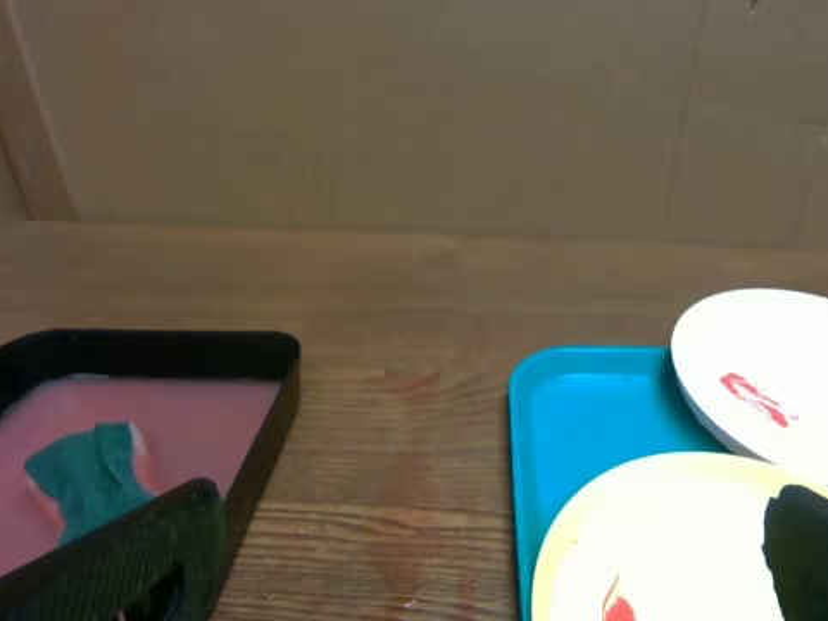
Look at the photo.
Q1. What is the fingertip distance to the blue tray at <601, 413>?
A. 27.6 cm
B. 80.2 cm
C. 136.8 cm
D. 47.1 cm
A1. A.

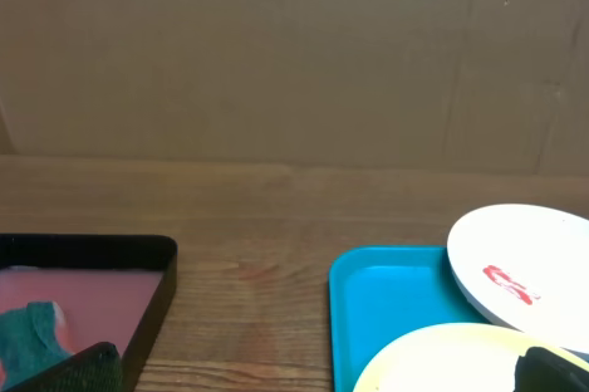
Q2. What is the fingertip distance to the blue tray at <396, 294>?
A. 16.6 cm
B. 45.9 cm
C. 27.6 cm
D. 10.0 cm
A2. C.

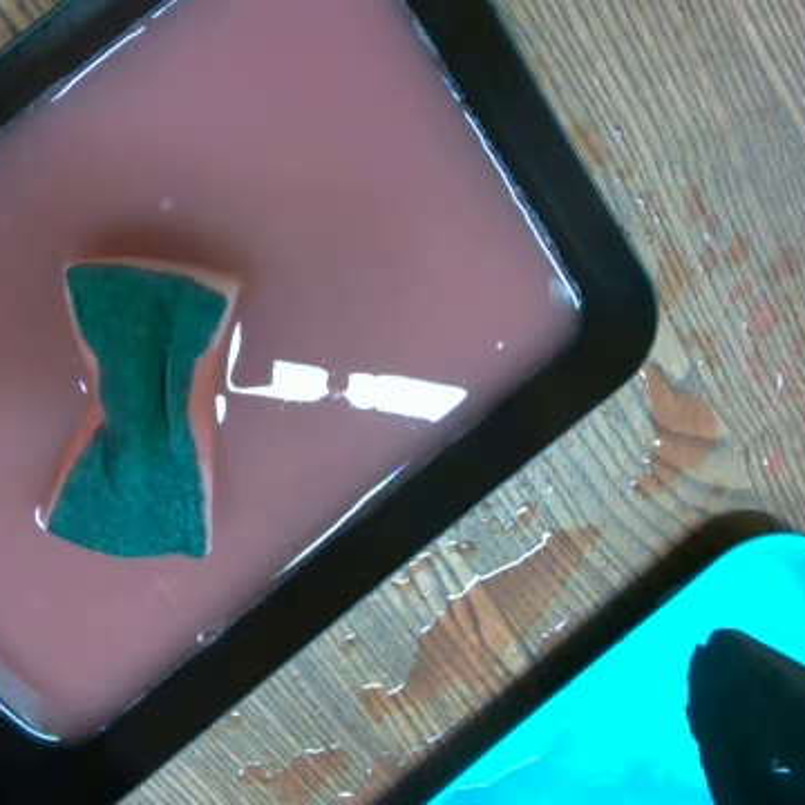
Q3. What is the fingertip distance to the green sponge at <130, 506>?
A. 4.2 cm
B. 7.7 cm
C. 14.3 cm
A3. C.

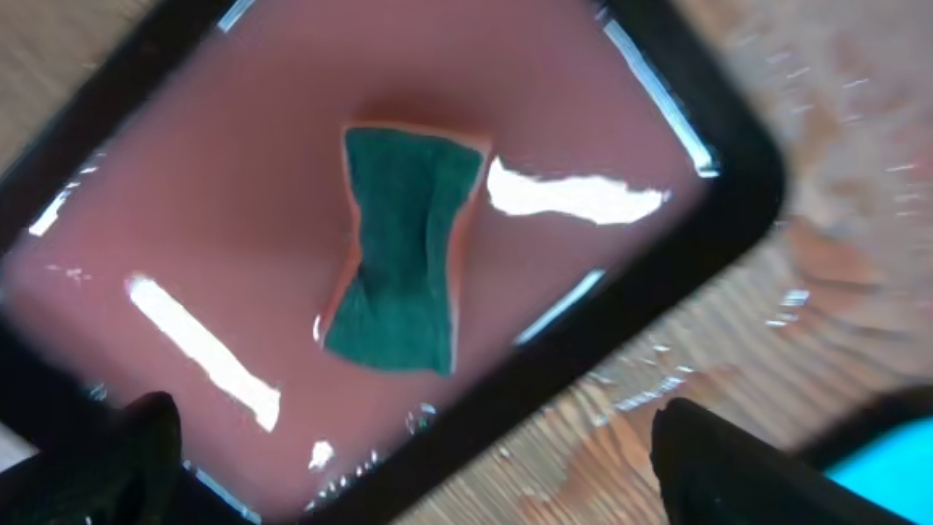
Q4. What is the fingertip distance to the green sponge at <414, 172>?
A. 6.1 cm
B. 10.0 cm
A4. B.

